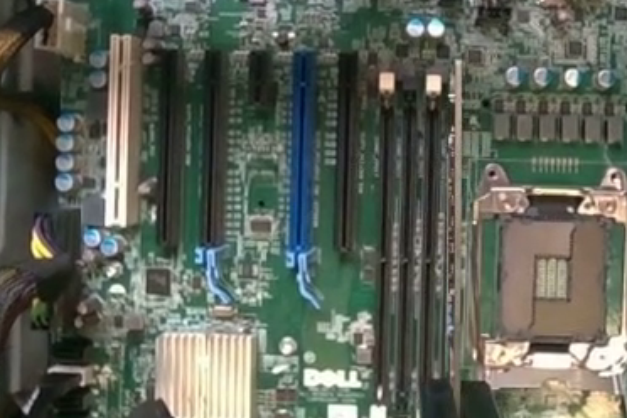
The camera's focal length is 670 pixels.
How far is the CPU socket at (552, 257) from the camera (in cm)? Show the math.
Real size ≈ 8.6 cm
Edge pixels: (549, 379), (554, 187)
Size in pixels = √((554 − 549)² + (379 − 187)²) = 192 px
Depth = focal length × real size / size in pixels = 670 × 8.6 / 192 = 30.0 cm
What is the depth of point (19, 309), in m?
0.235
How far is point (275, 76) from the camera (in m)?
0.308
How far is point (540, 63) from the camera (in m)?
0.307
